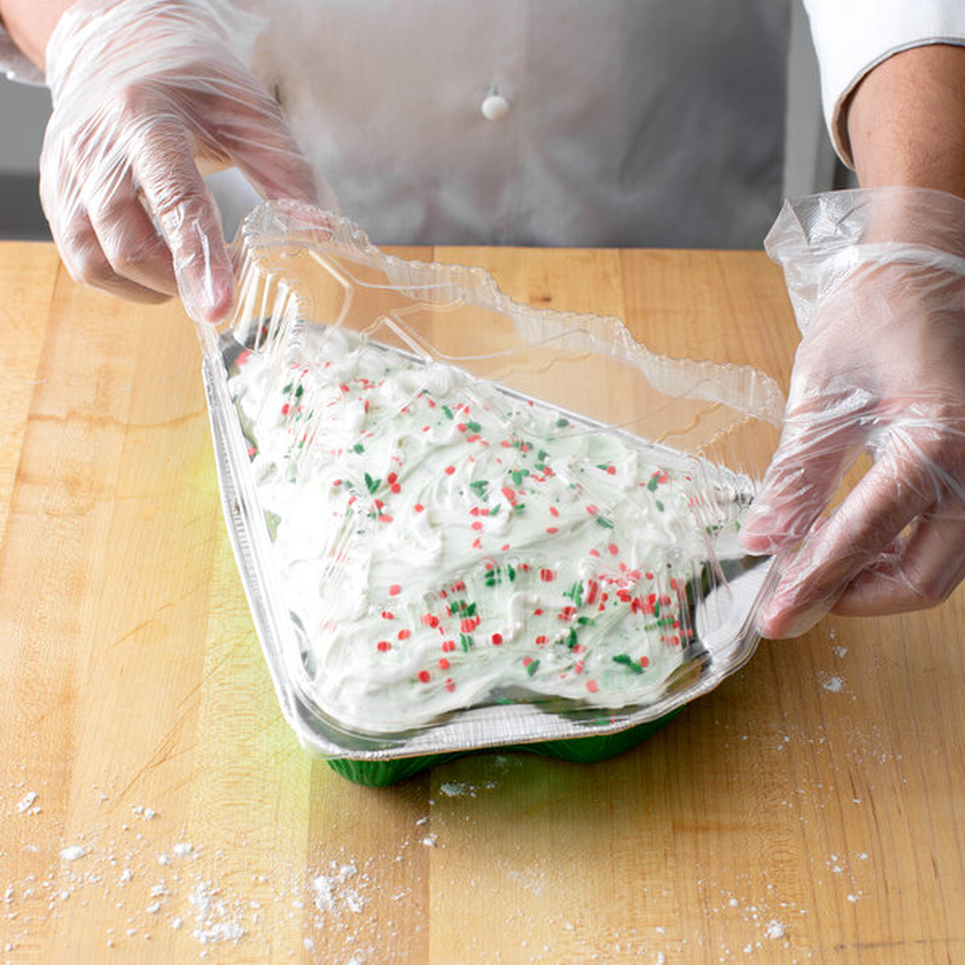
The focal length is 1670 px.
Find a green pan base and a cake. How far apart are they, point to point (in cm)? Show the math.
Green pan base: at (544, 750), depth ≈ 69.0 cm
Cake: at (465, 539), depth ≈ 67.4 cm
Gap in the image plane ≈ 9.4 cm
Depth gap = 69.0 − 67.4 = 1.6 cm
Straight-line distance = √(gap in the image plane² + depth gap²) = √(9.4² + 1.6²) = 9.5 cm
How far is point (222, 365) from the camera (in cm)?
75.2
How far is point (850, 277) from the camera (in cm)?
65.3
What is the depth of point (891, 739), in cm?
70.9
